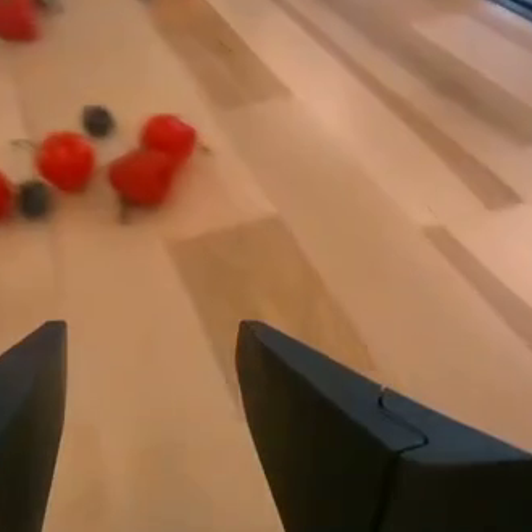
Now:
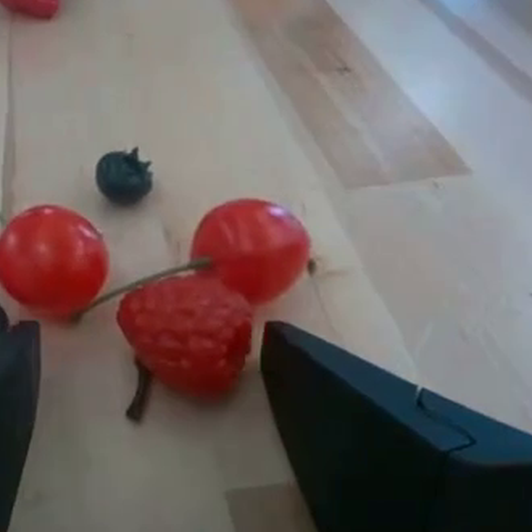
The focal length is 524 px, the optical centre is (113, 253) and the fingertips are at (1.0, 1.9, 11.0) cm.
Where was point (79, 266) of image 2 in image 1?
[81, 160]
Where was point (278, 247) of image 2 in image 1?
[180, 132]
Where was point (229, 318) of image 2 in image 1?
[159, 162]
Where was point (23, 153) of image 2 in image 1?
[33, 120]
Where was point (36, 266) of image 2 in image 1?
[61, 160]
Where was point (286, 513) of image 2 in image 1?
[198, 247]
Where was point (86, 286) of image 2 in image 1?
[87, 167]
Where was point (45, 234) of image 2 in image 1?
[63, 144]
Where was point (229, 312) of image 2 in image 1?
[158, 160]
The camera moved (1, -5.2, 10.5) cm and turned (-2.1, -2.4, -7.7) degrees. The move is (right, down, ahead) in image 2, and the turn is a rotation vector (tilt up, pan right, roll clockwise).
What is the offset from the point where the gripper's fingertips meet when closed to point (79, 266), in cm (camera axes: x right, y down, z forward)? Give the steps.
Same point in image 1: (81, 160)
Lens distortion: small
Corrected for the turn = (81, 160) rotated by (2.1, 2.4, 7.7) degrees = (117, 138)
Parallax in y = 138 - 266 = -128 px
Pixels from centre = 138 - 253 = -115 px
Depth = (focal length * move down - pixels from centre * move ahead) / parallax = (524 * (-5.2) - (-115) * 10.5) / (-128) = (-2724.8 - (-1207.5)) / (-128) = -1517.3 / (-128) = 11.9 cm
Right of the camera = (x - centre x) * depth / focal length = (79 - 113) * 11.9 / 524 = -0.8 cm
Down from the camera = (y - centre y) * depth / focal length = (266 - 253) * 11.9 / 524 = 0.3 cm
Offset = (right, down, depth) - fingertips = (-0.8, 0.3, 11.9) - (1.0, 1.9, 11.0) = (-1.8, -1.6, 0.9) cm
Would closing now pinch that exact spot? maybe
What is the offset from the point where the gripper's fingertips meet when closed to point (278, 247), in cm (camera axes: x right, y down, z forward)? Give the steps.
Same point in image 1: (180, 132)
Lens distortion: small
Corrected for the turn = (180, 132) rotated by (2.1, 2.4, 7.7) degrees = (220, 122)
Parallax in y = 122 - 247 = -125 px
Pixels from centre = 122 - 253 = -131 px
Depth = (focal length * move down - pixels from centre * move ahead) / parallax = (524 * (-5.2) - (-131) * 10.5) / (-125) = (-2724.8 - (-1375.5)) / (-125) = -1349.3 / (-125) = 10.8 cm
Right of the camera = (x - centre x) * depth / focal length = (278 - 113) * 10.8 / 524 = 3.4 cm
Down from the camera = (y - centre y) * depth / focal length = (247 - 253) * 10.8 / 524 = -0.1 cm
Offset = (right, down, depth) - fingertips = (3.4, -0.1, 10.8) - (1.0, 1.9, 11.0) = (2.4, -2.0, -0.2) cm
Would closing now pinch that exact spot? no
